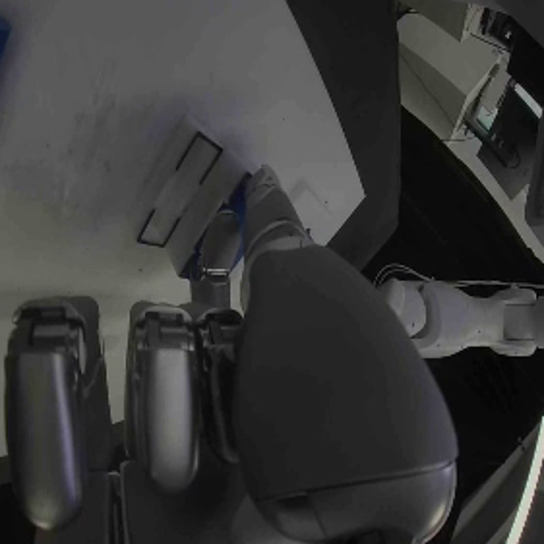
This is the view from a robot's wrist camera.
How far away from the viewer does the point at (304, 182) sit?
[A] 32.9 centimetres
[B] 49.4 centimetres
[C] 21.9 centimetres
[C] 21.9 centimetres
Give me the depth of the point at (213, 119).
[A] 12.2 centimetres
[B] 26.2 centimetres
[A] 12.2 centimetres
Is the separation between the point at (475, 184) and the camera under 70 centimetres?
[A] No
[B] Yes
[A] No
